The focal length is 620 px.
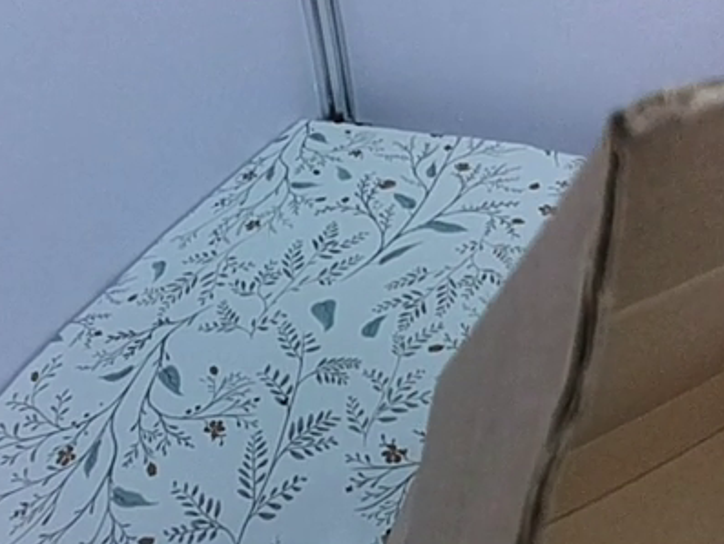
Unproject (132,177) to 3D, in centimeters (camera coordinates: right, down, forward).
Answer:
(-19.9, -8.2, 51.1)

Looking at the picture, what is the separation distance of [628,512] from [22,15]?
0.501m

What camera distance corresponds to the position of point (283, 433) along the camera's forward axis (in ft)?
1.192

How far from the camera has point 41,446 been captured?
375 millimetres

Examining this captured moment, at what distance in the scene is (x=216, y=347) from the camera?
0.429 m

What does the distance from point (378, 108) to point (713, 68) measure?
0.389 meters

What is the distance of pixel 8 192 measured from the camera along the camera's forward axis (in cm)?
40.4

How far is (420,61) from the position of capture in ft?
2.189

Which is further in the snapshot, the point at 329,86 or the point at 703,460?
the point at 329,86

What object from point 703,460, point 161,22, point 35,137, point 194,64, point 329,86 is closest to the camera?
point 703,460

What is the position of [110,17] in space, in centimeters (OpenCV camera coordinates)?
(-20.2, -20.5, 44.5)

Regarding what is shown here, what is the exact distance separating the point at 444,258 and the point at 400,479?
0.194 m

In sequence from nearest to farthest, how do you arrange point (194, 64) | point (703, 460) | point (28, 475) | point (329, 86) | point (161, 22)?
point (703, 460), point (28, 475), point (161, 22), point (194, 64), point (329, 86)

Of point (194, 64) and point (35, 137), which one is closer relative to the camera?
point (35, 137)

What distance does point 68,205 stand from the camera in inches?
17.93

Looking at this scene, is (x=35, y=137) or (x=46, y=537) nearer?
(x=46, y=537)

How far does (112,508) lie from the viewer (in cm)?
33.2

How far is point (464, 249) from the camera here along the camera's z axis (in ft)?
1.569

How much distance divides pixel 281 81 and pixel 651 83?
0.389 metres

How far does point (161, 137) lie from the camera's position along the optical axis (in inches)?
20.86

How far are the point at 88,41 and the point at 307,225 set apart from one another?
24.0 cm

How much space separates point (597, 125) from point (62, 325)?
54.5 centimetres

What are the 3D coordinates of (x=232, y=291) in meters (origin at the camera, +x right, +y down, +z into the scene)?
(-0.101, 0.015, 0.476)
